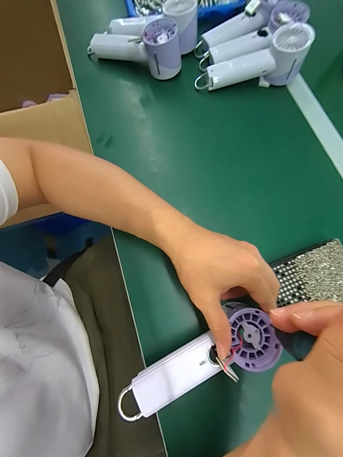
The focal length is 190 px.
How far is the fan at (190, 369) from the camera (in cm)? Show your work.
Endpoints: (117, 398), (276, 334)
True size ≈ 19.2 cm
Size in pixels = √((276 − 117)² + (398 − 334)²) = 171 px
Depth = focal length × true size ÷ size in pixels = 190 × 19.2 ÷ 171 = 21.3 cm
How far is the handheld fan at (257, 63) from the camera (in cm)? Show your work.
Endpoints: (196, 90), (312, 27)
True size ≈ 24.2 cm
Size in pixels = √((312 − 196)² + (90 − 27)²) = 132 px
Depth = focal length × true size ÷ size in pixels = 190 × 24.2 ÷ 132 = 34.8 cm
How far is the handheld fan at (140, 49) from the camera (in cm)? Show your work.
Endpoints: (87, 48), (180, 48)
True size ≈ 17.0 cm
Size in pixels = 180 − 87 = 93 px
Depth = focal length × true size ÷ size in pixels = 190 × 17.0 ÷ 93 = 34.7 cm
